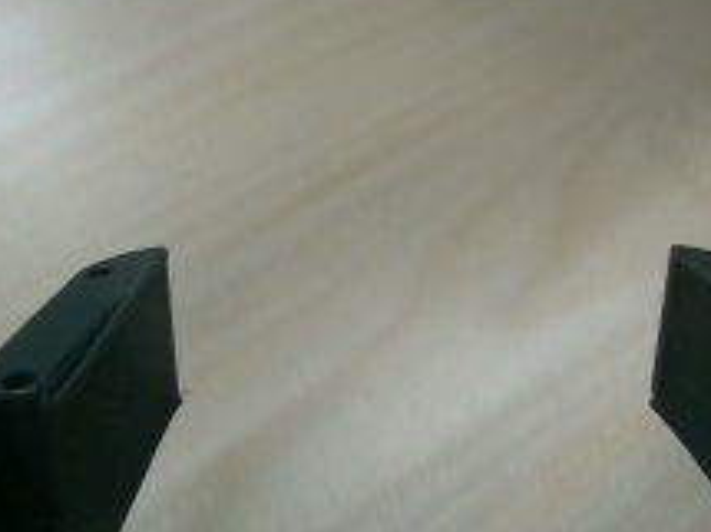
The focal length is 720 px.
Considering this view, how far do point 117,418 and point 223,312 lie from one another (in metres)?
0.07

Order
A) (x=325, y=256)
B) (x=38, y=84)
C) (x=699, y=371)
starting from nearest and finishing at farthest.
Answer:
(x=699, y=371) < (x=325, y=256) < (x=38, y=84)

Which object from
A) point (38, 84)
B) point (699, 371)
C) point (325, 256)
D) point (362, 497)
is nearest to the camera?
point (699, 371)

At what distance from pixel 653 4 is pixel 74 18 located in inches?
6.56

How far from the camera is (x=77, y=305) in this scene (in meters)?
0.08

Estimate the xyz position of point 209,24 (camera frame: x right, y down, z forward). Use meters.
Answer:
(-0.040, -0.067, 0.196)

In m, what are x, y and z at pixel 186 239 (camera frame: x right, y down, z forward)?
(-0.036, -0.006, 0.153)

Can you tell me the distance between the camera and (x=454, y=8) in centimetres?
20.4

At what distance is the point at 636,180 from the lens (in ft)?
0.55

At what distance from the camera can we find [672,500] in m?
0.12

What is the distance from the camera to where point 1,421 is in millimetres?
64

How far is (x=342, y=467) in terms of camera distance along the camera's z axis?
0.12 metres

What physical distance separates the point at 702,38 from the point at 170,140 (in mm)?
149

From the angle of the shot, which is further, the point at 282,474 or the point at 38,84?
the point at 38,84

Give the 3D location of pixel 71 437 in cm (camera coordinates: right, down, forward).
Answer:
(-2.7, 1.6, 6.7)

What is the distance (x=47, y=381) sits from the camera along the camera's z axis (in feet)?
0.21

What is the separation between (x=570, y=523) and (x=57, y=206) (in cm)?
12.2

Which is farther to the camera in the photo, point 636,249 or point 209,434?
point 636,249

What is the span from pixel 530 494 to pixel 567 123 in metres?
0.10

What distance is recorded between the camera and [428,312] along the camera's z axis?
14.4cm

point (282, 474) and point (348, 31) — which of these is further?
point (348, 31)

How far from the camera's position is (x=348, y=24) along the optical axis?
198 millimetres
